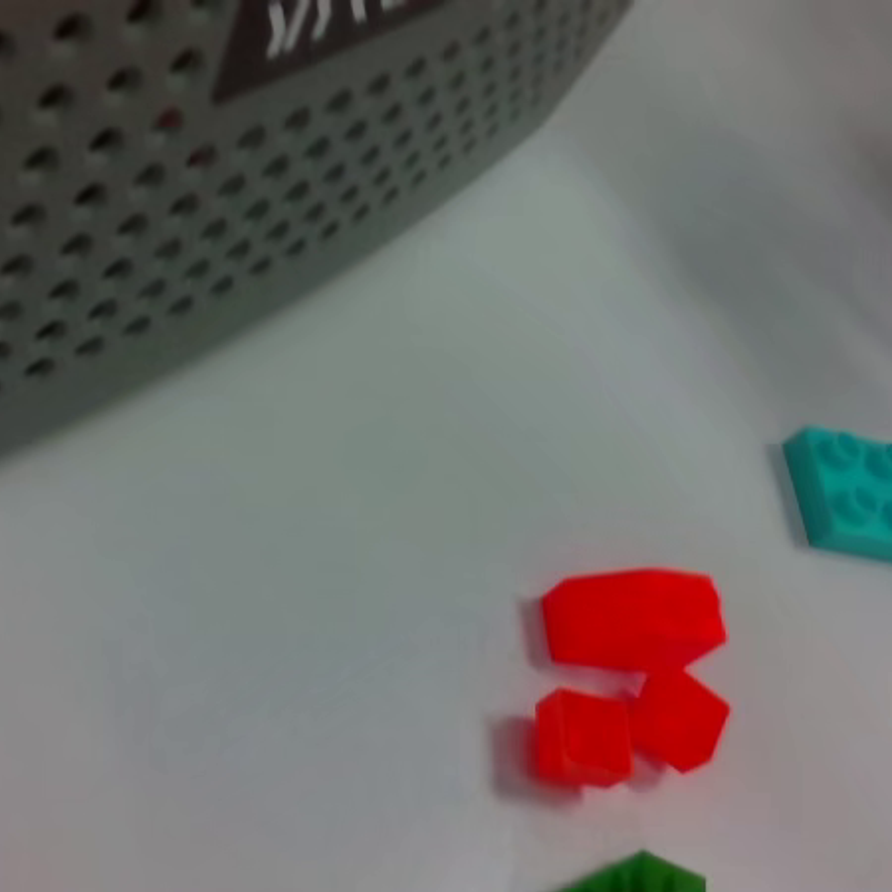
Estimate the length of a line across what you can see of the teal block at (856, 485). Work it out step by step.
Real size ≈ 3.3 cm
Endpoints: (842, 433), (876, 557)
Size in the image = sqrt((876 - 842)^2 + (557 - 433)^2) = 129 px
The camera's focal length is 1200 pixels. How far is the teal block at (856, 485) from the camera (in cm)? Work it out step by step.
Depth = focal length * real size / size in the image = 1200 * 3.3 / 129 = 30.7 cm
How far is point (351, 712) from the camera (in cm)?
23.2
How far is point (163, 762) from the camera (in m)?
0.21
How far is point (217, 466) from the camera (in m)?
0.25
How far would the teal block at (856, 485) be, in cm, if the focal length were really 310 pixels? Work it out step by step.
Depth = focal length * real size / size in the image = 310 * 3.3 / 129 = 7.9 cm
